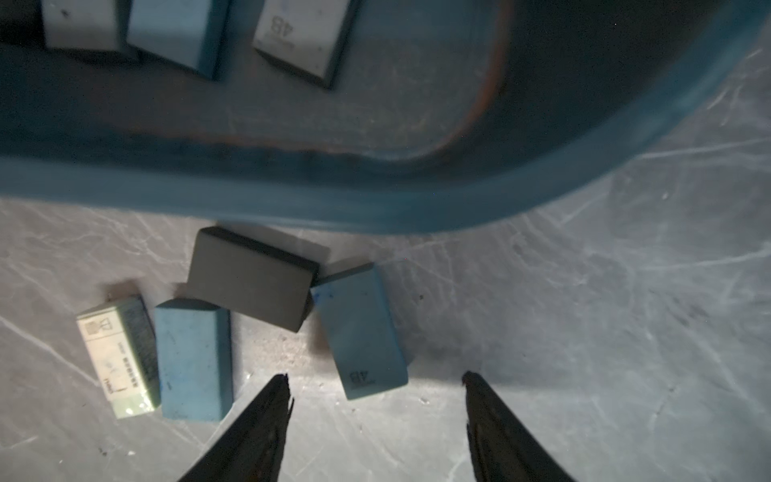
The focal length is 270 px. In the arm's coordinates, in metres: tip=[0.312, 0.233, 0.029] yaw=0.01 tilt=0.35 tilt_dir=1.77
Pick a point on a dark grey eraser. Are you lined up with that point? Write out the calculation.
Dark grey eraser: pixel (250, 279)
Where the gripper would land: (379, 378)
Gap right in the image ≈ -0.049 m
Gap up in the image ≈ 0.034 m
Image right, in the arm's axes = (cos(yaw), sin(yaw)) = (cos(0.01), sin(0.01)) = (1.000, 0.010)
Image up, in the arm's axes = (-sin(yaw), cos(yaw)) = (-0.010, 1.000)
Move = gap right · image right + gap up · image up = -0.049 · (1.000, 0.010) + 0.034 · (-0.010, 1.000) = (-0.049, 0.034) m
Goal = tip + move = (0.312, 0.233) + (-0.049, 0.034) = (0.263, 0.267) m
Distance to move = √((-0.049)² + 0.034²) = 0.060 m
Lined up (within 0.02 m)? 0.060 ≥ 0.02, so no
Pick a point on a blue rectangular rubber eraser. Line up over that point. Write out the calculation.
Blue rectangular rubber eraser: pixel (358, 329)
Where the gripper would land: (379, 378)
Gap right in the image ≈ -0.009 m
Gap up in the image ≈ 0.018 m
Image right, in the arm's axes = (cos(yaw), sin(yaw)) = (cos(0.01), sin(0.01)) = (1.000, 0.010)
Image up, in the arm's axes = (-sin(yaw), cos(yaw)) = (-0.010, 1.000)
Move = gap right · image right + gap up · image up = -0.009 · (1.000, 0.010) + 0.018 · (-0.010, 1.000) = (-0.009, 0.018) m
Goal = tip + move = (0.312, 0.233) + (-0.009, 0.018) = (0.303, 0.251) m
Distance to move = √((-0.009)² + 0.018²) = 0.02012 m
Lined up before the move (within 0.02 m)? 0.02012 ≥ 0.02, so no
